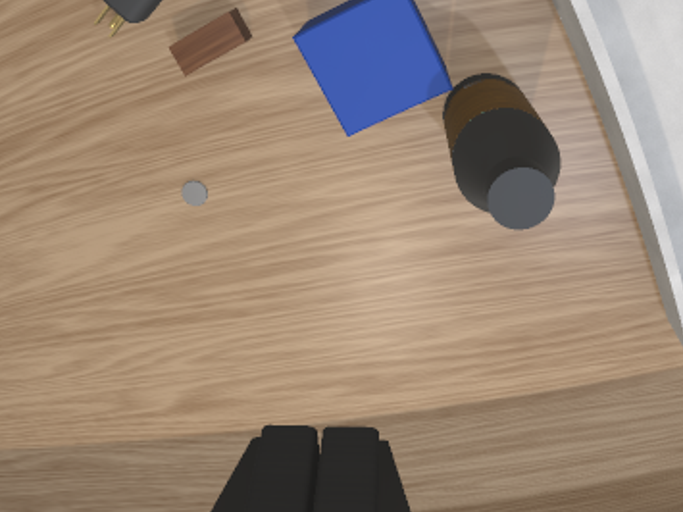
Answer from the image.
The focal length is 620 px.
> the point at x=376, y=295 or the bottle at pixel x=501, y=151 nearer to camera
Closer: the bottle at pixel x=501, y=151
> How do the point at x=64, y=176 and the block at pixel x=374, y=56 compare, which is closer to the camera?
The block at pixel x=374, y=56 is closest.
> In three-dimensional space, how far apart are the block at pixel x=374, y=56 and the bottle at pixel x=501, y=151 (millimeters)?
Best guess: 81 mm.
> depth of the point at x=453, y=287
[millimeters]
It's roughly 431 mm from the lens.
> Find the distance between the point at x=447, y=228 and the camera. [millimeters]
Roughly 408 mm.
